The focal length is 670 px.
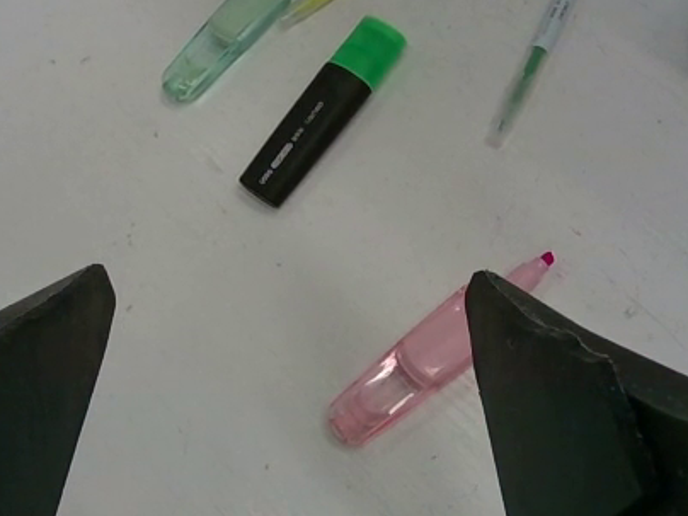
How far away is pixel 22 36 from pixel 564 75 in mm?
293

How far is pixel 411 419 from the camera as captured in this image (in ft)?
0.915

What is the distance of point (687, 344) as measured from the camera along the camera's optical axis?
0.909 feet

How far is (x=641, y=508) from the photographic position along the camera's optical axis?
77 mm

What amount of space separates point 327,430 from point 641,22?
243 mm

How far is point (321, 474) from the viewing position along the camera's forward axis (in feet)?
0.907

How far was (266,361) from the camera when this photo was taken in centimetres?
29.2

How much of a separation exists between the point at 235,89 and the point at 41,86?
0.361 feet

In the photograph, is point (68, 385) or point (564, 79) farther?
point (564, 79)

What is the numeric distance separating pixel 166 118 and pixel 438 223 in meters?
0.148

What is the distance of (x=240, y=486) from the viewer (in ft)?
0.911

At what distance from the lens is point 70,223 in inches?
12.69

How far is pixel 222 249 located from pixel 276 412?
3.10 inches

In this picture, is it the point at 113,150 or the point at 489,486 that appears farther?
the point at 113,150

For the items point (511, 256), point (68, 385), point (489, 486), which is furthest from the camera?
point (511, 256)

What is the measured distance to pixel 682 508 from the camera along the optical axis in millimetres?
68

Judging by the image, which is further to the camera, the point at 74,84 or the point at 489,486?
the point at 74,84

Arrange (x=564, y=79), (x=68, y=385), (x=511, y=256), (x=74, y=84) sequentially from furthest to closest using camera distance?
(x=74, y=84) > (x=564, y=79) > (x=511, y=256) > (x=68, y=385)

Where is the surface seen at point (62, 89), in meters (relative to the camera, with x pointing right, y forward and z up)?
(-0.152, 0.347, 0.091)

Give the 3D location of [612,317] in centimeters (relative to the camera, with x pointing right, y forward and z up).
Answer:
(11.1, 28.3, -2.4)

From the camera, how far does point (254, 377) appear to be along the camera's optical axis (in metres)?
0.291

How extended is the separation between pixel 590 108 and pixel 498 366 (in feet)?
0.723

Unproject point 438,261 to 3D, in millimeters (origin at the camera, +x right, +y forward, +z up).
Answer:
(41, 298, -1)
